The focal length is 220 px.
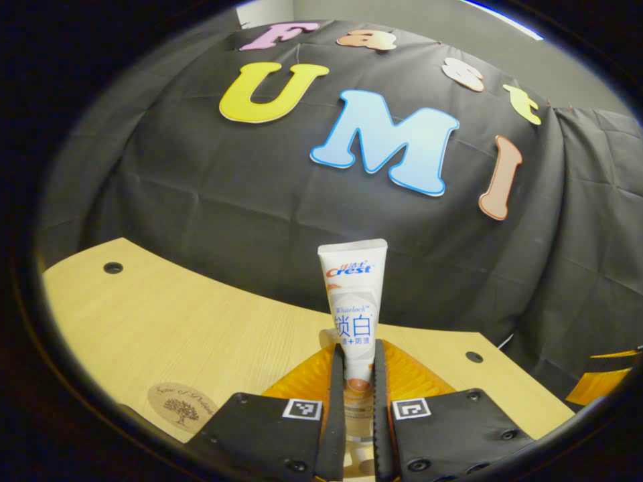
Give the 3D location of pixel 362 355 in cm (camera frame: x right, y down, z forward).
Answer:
(1.9, 7.1, 9.9)

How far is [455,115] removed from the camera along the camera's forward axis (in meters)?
0.533

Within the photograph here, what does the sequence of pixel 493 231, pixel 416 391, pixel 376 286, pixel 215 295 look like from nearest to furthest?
pixel 416 391, pixel 376 286, pixel 215 295, pixel 493 231

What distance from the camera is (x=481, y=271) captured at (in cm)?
60.3

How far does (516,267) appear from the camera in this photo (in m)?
0.590

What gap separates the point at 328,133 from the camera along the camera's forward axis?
593mm

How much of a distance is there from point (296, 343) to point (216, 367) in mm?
172

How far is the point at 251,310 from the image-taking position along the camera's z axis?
0.437 m

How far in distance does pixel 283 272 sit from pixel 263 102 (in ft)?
2.179

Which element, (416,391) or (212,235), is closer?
(416,391)

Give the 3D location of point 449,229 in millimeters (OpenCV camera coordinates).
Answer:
(403, -43, 594)

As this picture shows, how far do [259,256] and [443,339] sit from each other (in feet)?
2.010

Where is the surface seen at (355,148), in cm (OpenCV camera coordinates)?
(9.5, -32.0, 59.3)

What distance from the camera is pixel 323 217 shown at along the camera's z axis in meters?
0.625

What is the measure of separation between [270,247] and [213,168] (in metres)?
0.359

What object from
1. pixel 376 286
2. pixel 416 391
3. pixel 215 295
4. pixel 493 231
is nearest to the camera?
pixel 416 391

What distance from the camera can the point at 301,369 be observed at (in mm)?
94

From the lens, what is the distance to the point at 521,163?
0.520 m

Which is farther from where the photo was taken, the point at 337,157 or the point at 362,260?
the point at 337,157

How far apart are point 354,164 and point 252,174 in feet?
1.030

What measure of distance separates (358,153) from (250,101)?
45.7 cm

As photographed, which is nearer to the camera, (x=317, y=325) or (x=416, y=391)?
(x=416, y=391)

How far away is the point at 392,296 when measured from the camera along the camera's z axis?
633mm
